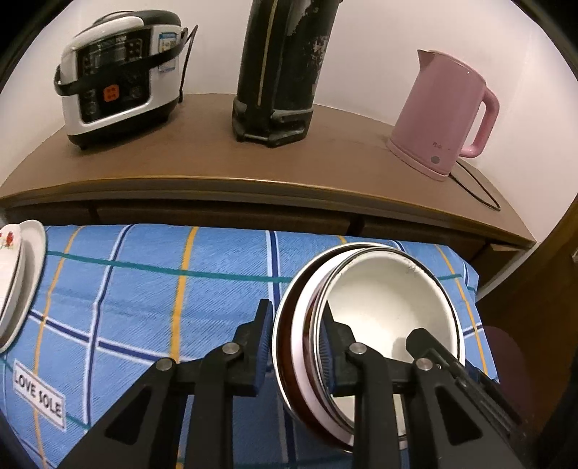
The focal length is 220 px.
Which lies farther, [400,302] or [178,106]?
[178,106]

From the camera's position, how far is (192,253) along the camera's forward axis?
0.190 m

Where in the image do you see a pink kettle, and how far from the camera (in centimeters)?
(444, 112), 24.9 centimeters

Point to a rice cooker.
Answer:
[116, 68]

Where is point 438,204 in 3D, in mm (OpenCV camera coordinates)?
(214, -64, 266)

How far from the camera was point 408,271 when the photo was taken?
0.126m

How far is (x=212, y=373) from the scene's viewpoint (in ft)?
0.205

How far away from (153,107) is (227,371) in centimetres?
32.8

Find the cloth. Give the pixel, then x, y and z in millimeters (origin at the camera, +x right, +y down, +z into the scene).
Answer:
[145,289], at (-124, 35, 157)

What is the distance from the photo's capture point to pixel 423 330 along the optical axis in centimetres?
11.7

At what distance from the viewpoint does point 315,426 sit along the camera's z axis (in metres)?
0.066

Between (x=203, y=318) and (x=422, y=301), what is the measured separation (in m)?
0.161

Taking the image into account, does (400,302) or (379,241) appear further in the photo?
(379,241)

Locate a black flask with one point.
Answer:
(282, 65)

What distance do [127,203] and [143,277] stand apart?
107 millimetres

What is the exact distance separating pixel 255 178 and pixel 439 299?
189mm

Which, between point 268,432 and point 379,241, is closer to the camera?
point 268,432

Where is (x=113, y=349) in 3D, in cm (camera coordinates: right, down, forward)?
(-13.8, 8.0, 11.8)

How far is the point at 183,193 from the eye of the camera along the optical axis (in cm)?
20.3

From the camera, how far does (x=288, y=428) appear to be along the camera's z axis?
11.7 cm

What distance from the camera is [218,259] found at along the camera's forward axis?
0.634ft
